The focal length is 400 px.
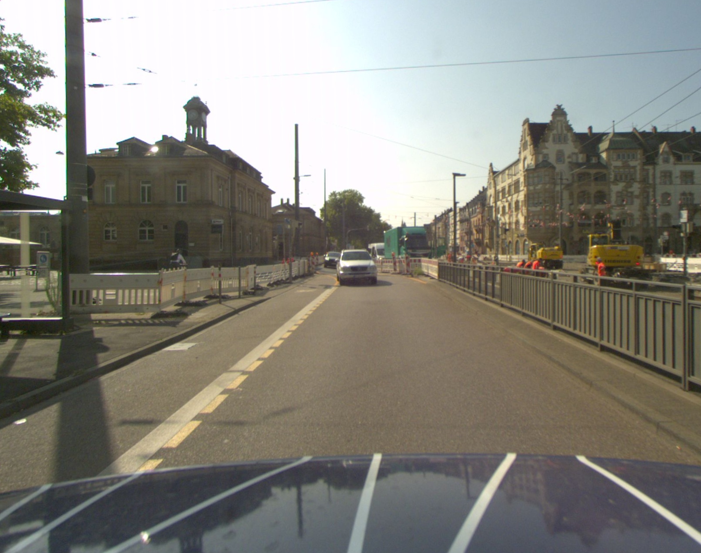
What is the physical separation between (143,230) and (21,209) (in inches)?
1385

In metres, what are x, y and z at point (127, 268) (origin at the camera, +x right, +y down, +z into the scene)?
(-20.15, -0.79, 37.67)

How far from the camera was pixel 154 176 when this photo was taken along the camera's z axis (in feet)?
123

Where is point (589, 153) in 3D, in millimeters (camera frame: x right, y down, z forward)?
(39615, -20366, 61656)

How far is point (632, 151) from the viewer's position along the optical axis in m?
58.4

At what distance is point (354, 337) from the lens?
7.93m

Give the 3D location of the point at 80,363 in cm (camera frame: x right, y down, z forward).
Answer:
(-413, 132, 650)

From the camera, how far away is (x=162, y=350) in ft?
24.4

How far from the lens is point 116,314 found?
968cm

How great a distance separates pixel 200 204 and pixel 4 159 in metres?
18.0

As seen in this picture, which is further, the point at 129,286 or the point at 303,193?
the point at 303,193

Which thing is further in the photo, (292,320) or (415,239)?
(415,239)

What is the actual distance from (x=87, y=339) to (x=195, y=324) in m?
2.16

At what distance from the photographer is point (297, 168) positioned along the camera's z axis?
121 feet

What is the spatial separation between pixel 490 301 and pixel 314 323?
4499 mm

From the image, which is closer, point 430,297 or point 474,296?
point 474,296

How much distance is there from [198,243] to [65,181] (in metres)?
28.1

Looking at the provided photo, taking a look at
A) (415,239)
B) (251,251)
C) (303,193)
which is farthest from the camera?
(251,251)

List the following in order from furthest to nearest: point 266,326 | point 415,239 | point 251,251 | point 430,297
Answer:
point 251,251, point 415,239, point 430,297, point 266,326

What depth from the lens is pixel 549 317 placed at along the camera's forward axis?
6452 mm

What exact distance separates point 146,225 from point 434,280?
2940 centimetres

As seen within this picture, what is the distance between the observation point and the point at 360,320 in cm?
978

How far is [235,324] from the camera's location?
33.3 feet
